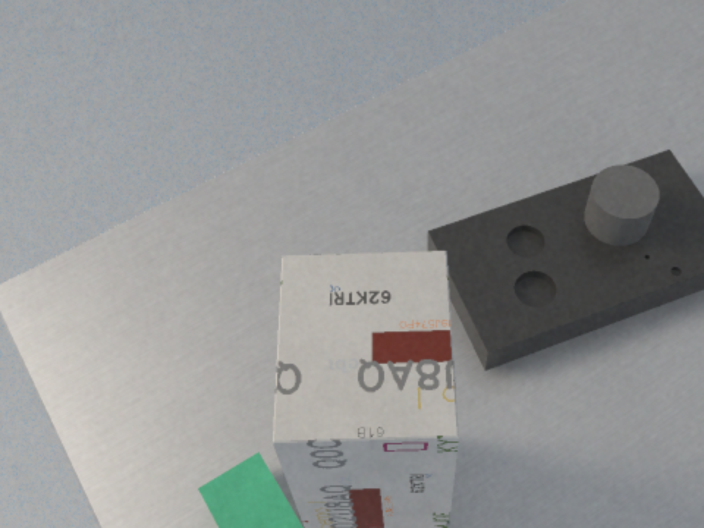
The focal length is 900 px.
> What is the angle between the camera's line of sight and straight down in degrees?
32
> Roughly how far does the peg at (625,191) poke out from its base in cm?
3.7
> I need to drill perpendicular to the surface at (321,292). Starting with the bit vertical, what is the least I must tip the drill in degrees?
0
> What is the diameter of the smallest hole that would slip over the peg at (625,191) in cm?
5.0
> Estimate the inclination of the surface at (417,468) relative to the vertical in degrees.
0
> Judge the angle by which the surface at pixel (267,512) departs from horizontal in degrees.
0
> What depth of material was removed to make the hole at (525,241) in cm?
0.8
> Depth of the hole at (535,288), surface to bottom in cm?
0.9
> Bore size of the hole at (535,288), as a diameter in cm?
3.2
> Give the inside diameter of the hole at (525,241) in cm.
3.0
